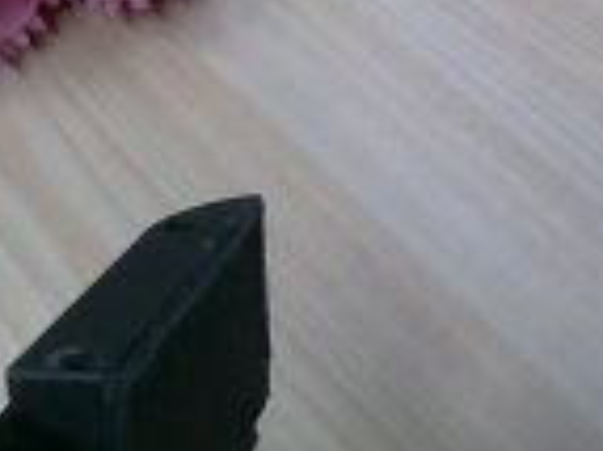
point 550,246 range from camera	14.5 cm
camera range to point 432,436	13.6 cm
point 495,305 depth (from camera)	14.2 cm
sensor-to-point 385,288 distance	14.8 cm
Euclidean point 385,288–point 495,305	1.8 cm
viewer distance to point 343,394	14.1 cm
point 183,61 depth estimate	17.7 cm
